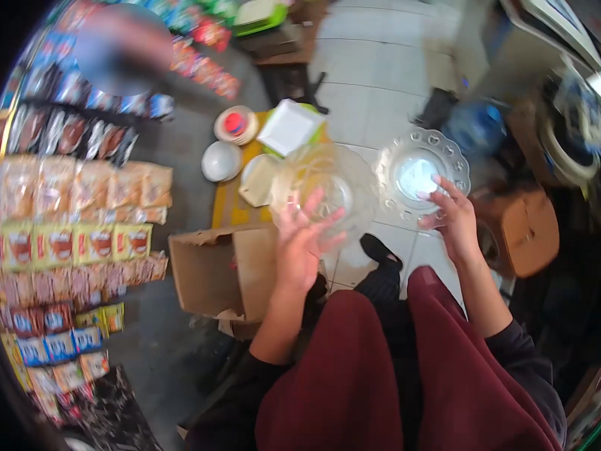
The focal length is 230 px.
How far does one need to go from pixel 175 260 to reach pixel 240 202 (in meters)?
0.398

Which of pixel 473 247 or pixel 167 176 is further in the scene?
pixel 167 176

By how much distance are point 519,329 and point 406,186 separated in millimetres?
303

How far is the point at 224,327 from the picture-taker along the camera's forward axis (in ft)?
3.881

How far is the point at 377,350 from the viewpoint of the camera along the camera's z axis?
234mm

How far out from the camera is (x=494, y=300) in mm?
227

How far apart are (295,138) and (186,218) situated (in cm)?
58.1

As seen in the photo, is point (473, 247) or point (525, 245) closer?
point (473, 247)

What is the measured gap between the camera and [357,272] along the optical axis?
123.8cm

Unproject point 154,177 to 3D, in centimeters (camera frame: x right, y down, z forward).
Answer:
(-40.5, -13.2, 53.3)

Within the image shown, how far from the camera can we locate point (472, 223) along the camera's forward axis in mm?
260

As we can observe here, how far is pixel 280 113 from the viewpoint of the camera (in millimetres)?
844

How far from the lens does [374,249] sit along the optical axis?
121.2 centimetres

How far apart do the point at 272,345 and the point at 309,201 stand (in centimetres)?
22.4

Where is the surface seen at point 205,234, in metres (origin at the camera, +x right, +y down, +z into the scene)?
(-0.255, 0.023, 0.580)

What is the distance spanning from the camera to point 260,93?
3.536ft

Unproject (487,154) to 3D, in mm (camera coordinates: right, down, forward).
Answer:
(908, -369, 824)

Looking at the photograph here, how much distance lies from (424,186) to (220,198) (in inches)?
36.14

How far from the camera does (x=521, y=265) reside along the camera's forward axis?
1.887 feet

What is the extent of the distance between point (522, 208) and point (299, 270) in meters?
0.817
